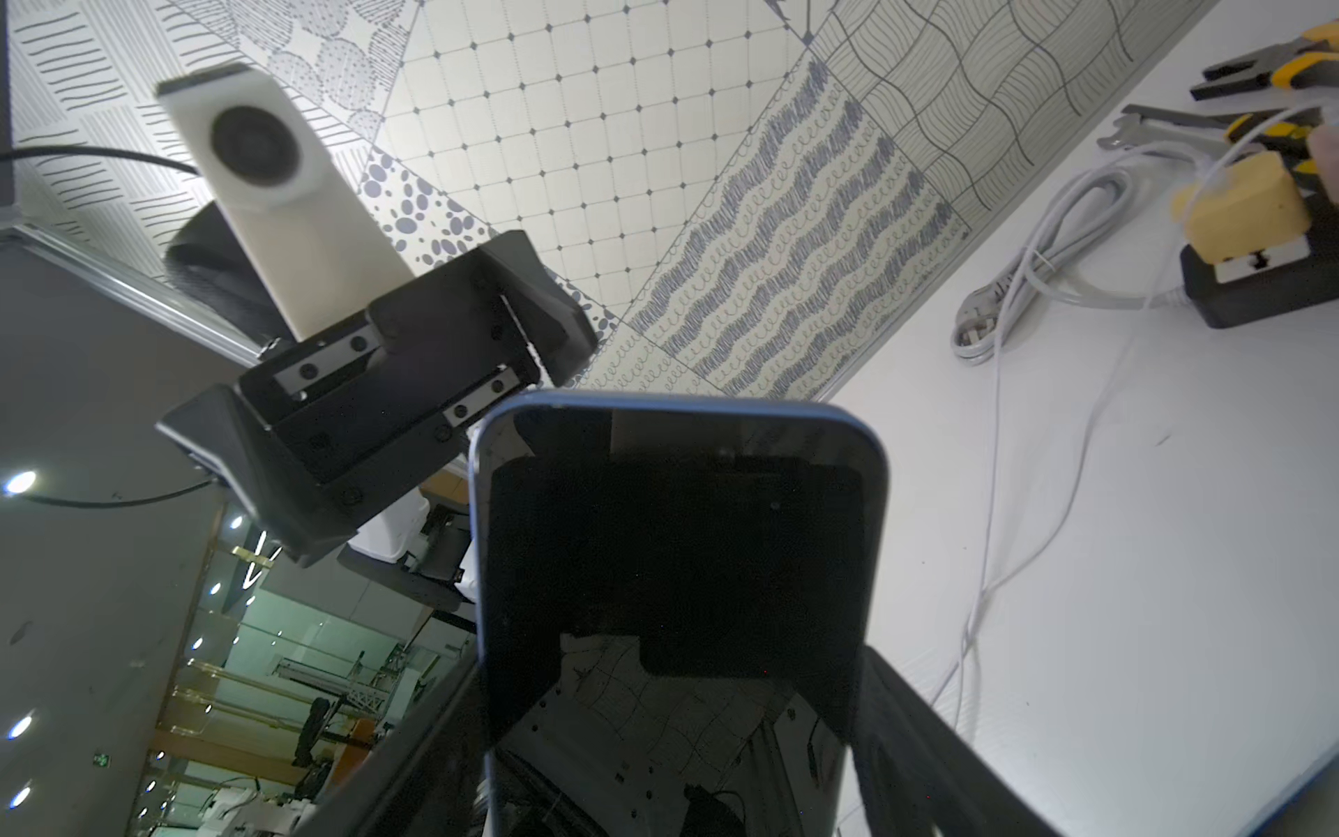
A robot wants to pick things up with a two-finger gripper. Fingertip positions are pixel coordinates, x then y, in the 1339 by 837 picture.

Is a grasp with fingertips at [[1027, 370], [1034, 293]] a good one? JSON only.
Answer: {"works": false, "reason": "finger_hits_object"}

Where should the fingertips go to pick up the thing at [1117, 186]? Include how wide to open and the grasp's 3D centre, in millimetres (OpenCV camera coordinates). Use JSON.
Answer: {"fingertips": [[992, 368], [1071, 290]], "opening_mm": 77, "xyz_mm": [308, -61, 392]}

